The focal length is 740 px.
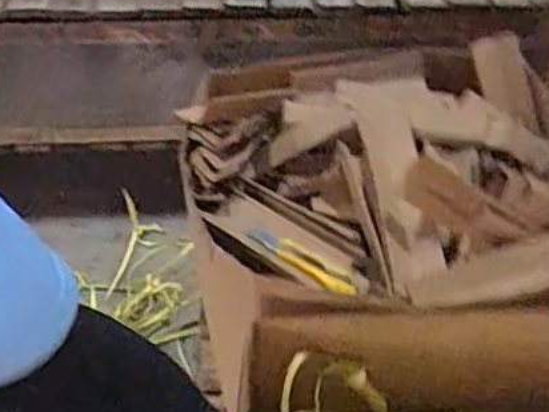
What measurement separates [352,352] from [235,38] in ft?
3.34

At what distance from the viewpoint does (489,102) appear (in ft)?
4.80

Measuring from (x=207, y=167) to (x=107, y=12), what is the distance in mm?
908

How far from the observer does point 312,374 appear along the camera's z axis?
1037 millimetres

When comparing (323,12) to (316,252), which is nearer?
(316,252)

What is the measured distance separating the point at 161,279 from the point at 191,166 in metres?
0.83

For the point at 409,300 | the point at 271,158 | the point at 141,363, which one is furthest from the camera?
the point at 271,158

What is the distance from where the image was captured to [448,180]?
1206mm

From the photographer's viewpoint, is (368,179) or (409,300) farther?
(368,179)

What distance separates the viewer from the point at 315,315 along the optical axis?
97.2 centimetres

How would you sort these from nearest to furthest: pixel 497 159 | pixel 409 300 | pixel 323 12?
pixel 409 300 → pixel 497 159 → pixel 323 12

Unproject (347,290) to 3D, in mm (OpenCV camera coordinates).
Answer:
(100, 115, 1022)

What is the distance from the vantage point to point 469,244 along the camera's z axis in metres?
1.13

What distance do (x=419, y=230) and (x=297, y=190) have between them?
20.9 centimetres

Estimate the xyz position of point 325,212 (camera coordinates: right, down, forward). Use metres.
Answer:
(0.080, 0.010, 1.162)

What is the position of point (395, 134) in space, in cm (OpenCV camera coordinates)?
(21.2, -12.7, 131.1)

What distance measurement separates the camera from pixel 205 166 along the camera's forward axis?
1206mm

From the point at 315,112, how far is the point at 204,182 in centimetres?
28.5

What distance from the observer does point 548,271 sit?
1.04 metres

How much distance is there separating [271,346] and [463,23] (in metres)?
0.85

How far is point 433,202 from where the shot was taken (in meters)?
1.21

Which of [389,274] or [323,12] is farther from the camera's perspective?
[323,12]

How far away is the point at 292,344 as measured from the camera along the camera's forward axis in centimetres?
101.0
